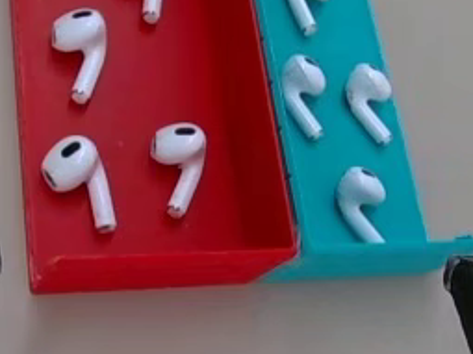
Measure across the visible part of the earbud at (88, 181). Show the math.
True span ≈ 2.5 cm
Edge pixels: (53, 146), (112, 205)
Span in pixels = sqrt((112 - 53)^2 + (205 - 146)^2) = 83 px
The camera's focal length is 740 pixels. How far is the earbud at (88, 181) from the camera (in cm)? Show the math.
Depth = focal length * true span / span in pixels = 740 * 2.5 / 83 = 22.3 cm
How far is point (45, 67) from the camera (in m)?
0.24
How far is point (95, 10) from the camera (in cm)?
24.1
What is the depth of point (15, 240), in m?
0.22
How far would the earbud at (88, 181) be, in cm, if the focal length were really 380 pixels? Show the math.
Depth = focal length * true span / span in pixels = 380 * 2.5 / 83 = 11.4 cm
